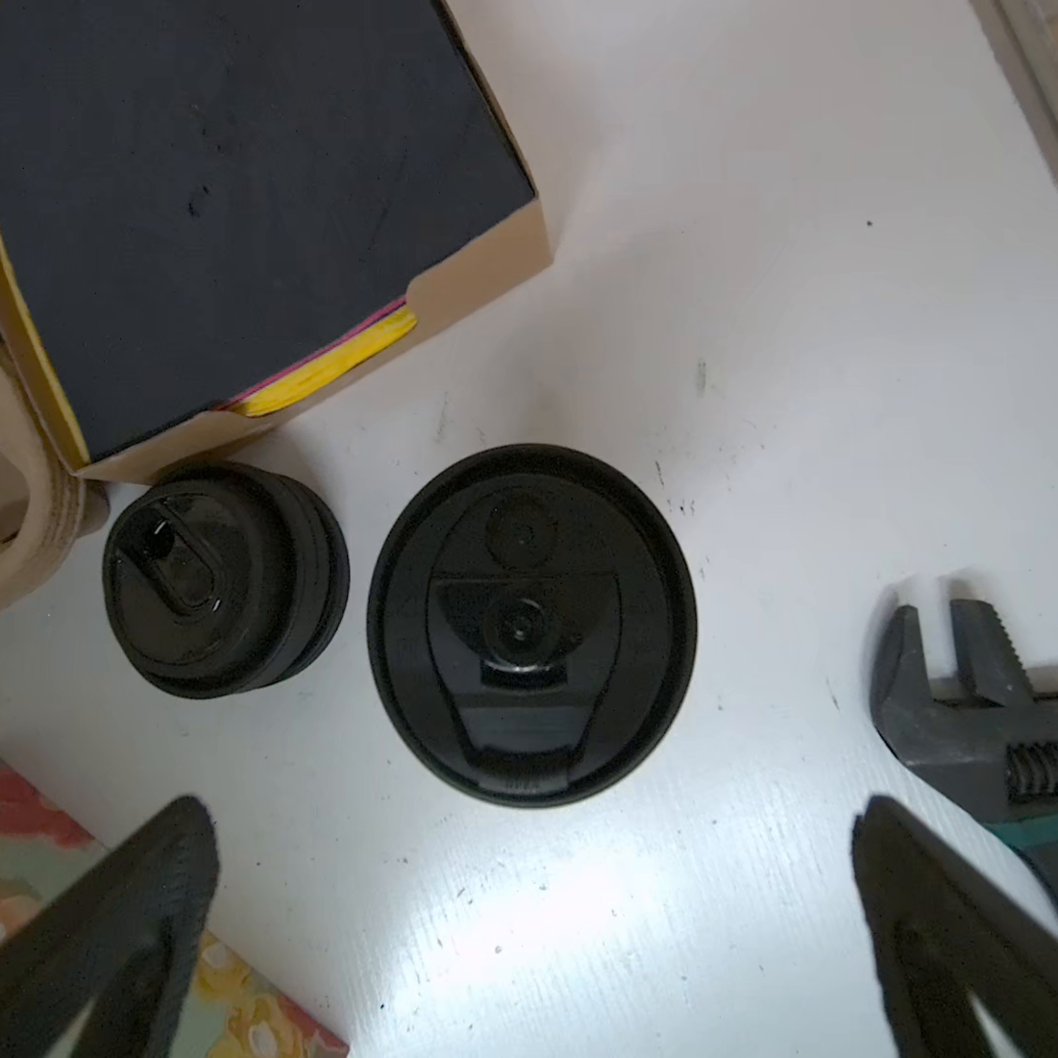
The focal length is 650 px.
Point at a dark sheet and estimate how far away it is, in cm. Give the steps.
Pixel: (239, 142)
Edges: (5, 246), (444, 22)
Apparent span = √((444 - 5)² + (246 - 22)²) = 493 px
Real span ≈ 20.1 cm
Distance = focal length × real span / apparent span = 650 × 20.1 / 493 = 26.5 cm
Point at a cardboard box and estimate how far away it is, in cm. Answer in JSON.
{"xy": [508, 251], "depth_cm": 26.4}
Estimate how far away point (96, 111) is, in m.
0.273
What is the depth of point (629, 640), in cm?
15.9
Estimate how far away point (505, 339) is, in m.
0.297
